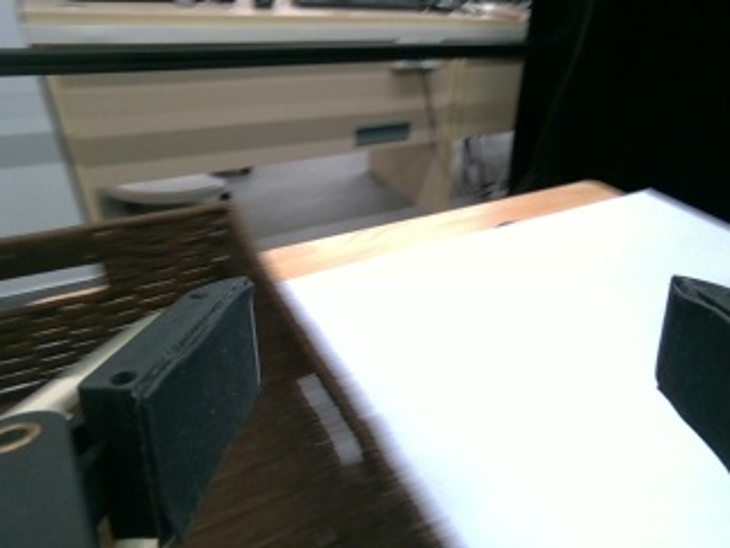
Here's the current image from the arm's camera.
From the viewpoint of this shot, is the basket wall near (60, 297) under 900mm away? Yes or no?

Yes

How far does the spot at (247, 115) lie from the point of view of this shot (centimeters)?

It's about 146.3cm away.

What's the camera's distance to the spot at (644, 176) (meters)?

1.250m from the camera.

